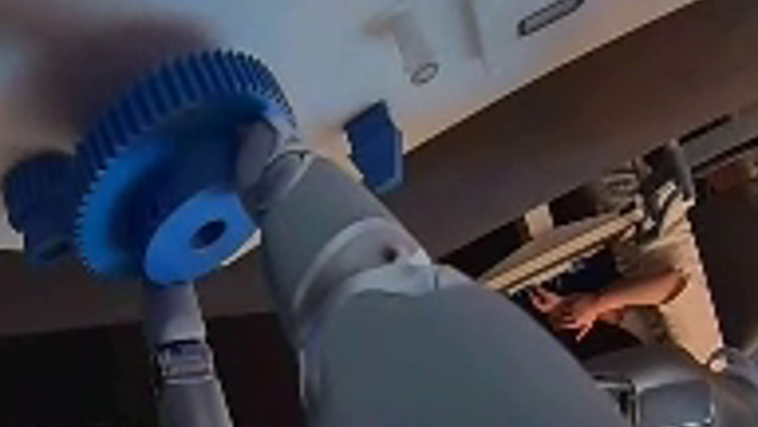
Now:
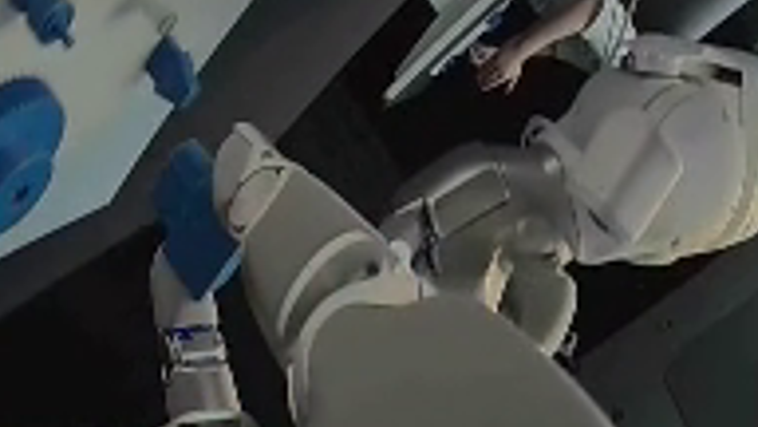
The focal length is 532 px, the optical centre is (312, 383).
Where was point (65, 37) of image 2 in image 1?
out of view
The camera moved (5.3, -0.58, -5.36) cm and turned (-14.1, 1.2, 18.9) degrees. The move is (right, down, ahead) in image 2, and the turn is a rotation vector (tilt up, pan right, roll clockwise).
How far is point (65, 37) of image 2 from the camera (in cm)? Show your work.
Match in image 1: out of view, so can't triangulate
Estimated depth ≈ 12.8 cm
